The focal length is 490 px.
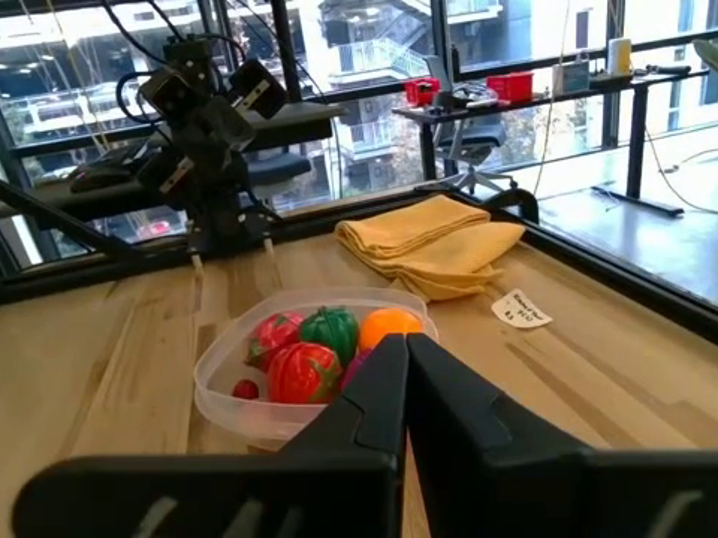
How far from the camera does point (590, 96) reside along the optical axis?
9.114ft

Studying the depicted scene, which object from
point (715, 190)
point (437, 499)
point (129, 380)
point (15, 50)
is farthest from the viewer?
point (715, 190)

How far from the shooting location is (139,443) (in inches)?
14.54

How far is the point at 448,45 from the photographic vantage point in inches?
142.42

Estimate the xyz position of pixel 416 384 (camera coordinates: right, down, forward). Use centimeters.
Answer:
(1.0, 2.0, 8.5)

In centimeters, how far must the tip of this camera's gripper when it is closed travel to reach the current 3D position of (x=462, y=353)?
32.6

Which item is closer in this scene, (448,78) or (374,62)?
(448,78)

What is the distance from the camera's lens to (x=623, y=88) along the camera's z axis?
285.9 centimetres

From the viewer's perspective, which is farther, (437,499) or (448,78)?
(448,78)

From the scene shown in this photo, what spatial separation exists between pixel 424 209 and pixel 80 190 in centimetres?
84.4

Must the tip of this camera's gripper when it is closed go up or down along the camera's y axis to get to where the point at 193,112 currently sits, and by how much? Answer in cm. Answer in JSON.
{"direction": "up", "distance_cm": 19.8}

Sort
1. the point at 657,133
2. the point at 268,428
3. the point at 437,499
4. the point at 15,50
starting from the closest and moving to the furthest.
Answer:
the point at 437,499
the point at 268,428
the point at 15,50
the point at 657,133

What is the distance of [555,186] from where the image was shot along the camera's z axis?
4.199 m

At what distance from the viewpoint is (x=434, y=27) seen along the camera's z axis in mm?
3572

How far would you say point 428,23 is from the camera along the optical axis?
140.56 inches

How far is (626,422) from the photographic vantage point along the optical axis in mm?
318

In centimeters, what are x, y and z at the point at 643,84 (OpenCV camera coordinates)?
(171.8, -111.4, 289.5)

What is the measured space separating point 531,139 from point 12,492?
14.276ft

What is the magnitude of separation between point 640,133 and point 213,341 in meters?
3.913

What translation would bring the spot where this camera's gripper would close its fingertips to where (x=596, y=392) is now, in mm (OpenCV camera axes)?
(161, 71, 241)

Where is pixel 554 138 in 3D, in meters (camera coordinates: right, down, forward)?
(1.681, -1.126, 4.156)

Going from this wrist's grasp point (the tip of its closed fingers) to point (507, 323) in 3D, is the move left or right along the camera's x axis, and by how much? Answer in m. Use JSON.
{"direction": "right", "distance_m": 0.128}

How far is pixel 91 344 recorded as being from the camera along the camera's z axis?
21.23 inches

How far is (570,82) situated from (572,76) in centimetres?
3.3

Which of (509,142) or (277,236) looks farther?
(509,142)

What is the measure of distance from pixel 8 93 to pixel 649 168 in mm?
4924

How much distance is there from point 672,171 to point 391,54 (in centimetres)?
258.1
